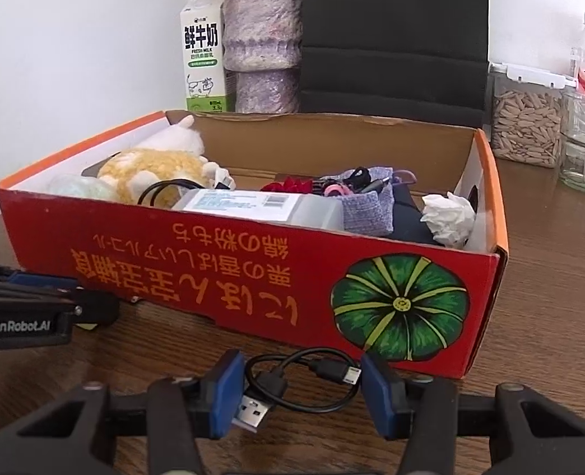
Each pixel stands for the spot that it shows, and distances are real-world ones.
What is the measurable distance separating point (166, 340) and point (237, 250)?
0.235ft

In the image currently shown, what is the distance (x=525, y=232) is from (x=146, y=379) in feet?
0.988

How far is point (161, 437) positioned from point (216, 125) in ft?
1.263

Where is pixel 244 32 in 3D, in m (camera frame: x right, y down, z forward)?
(-0.070, -0.296, 0.547)

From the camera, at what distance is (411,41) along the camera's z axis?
47.2 centimetres

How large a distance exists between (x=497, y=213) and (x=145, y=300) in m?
0.202

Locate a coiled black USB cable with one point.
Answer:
[272, 382]

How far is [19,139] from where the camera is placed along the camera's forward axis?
111.6cm

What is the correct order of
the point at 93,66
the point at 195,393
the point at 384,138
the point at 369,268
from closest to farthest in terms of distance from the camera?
the point at 195,393 < the point at 369,268 < the point at 384,138 < the point at 93,66

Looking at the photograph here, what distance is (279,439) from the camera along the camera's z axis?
15.7 cm

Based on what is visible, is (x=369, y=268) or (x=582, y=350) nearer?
(x=369, y=268)

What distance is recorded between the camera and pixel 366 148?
370 millimetres

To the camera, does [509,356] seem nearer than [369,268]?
No

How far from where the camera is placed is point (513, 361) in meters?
0.186

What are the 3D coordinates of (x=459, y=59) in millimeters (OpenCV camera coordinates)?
(203, -222, 450)

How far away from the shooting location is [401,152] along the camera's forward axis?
360 millimetres

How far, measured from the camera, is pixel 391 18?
1.549 feet

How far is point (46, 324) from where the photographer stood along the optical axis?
14.7 cm
